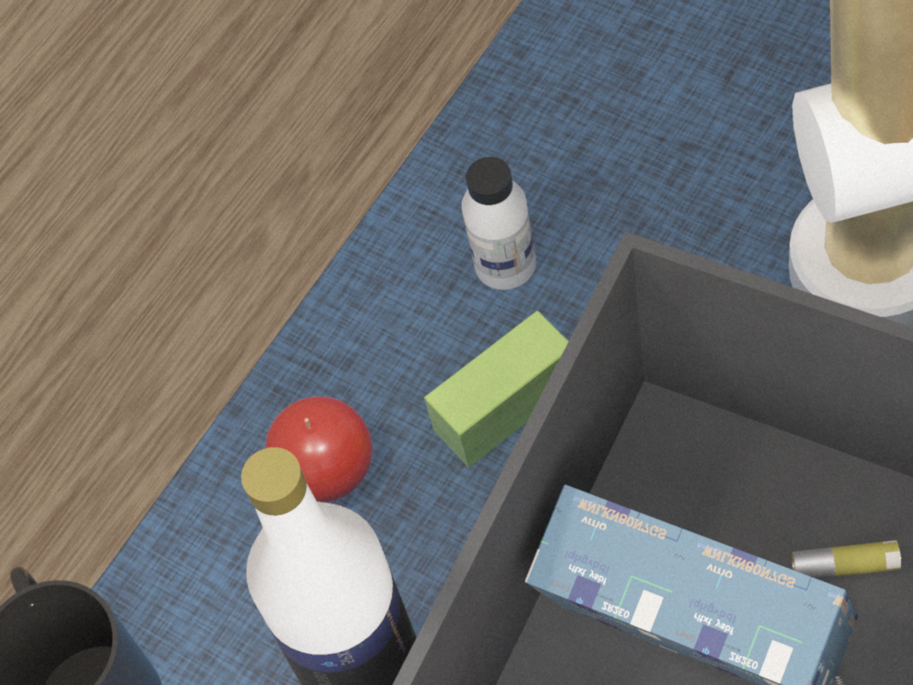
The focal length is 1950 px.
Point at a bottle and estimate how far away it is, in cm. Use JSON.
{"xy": [497, 225], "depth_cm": 129.6}
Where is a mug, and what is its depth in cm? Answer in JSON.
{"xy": [65, 638], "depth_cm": 124.0}
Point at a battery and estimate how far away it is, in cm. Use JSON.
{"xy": [847, 559], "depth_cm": 121.0}
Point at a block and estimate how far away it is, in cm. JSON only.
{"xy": [496, 390], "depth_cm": 126.8}
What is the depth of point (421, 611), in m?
1.25
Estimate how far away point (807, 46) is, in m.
1.44
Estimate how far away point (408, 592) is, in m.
1.26
